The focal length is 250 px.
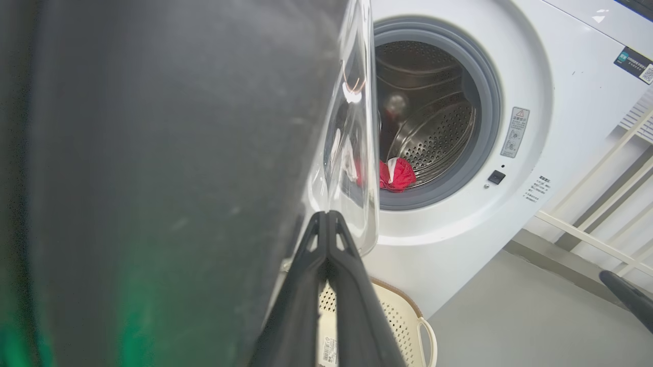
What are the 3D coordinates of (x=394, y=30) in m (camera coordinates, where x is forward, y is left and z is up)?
(0.390, -0.110, 0.237)

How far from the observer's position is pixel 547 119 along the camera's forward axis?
37.6 centimetres

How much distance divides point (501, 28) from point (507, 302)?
0.960 m

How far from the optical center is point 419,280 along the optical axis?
56.4 centimetres

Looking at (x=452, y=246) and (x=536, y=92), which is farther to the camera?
(x=452, y=246)

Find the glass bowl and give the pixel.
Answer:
(357,153)

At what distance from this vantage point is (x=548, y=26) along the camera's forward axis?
1.072 feet

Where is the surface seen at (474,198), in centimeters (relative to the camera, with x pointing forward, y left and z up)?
(47.3, -28.6, -3.8)

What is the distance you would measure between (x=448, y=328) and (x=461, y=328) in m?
0.055

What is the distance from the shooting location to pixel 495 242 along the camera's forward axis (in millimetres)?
478

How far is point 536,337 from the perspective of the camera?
78.8 centimetres

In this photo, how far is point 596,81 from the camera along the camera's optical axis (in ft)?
1.107

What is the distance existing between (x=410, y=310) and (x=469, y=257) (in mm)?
182

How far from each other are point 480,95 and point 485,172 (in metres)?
0.142

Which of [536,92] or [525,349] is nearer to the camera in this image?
[536,92]

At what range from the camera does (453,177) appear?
18.28 inches

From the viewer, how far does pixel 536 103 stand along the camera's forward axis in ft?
1.243

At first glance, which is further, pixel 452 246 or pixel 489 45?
pixel 452 246
